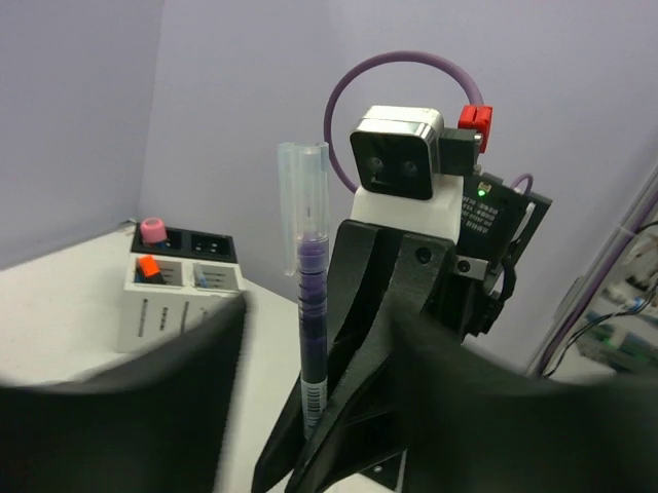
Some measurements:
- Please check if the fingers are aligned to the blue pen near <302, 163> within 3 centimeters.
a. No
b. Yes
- a
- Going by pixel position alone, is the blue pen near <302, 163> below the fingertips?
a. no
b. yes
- a
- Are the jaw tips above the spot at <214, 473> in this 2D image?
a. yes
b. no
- a
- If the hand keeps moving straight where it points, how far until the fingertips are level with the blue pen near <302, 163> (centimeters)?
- 1.4 centimeters
